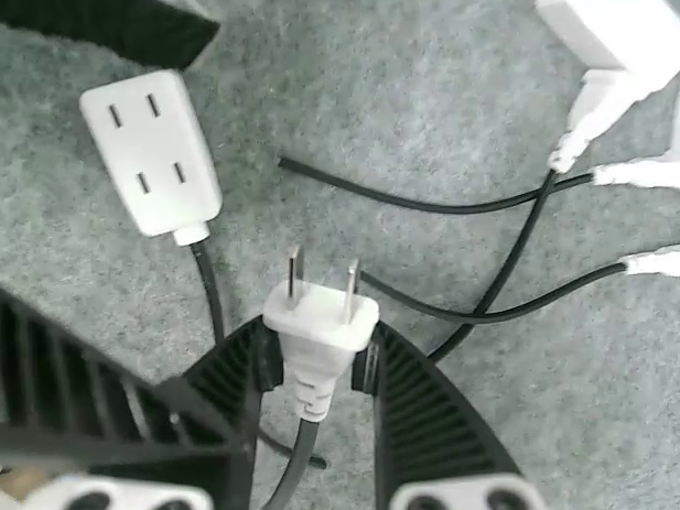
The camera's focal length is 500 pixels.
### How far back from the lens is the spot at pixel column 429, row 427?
around 0.090 m

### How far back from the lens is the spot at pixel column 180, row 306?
around 0.197 m

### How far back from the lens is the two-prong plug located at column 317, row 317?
around 0.108 m

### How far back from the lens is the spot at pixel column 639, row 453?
around 0.260 m

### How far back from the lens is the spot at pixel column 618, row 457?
around 0.258 m

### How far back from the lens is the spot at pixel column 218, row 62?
around 0.172 m

